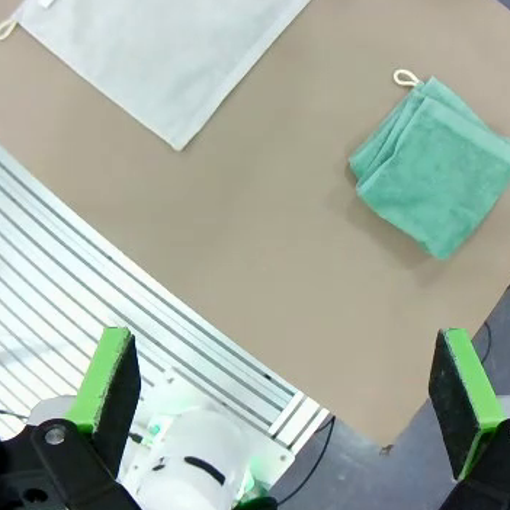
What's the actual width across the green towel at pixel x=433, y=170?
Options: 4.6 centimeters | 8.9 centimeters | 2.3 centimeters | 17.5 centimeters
17.5 centimeters
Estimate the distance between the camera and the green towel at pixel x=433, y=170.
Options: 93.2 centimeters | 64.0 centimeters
64.0 centimeters
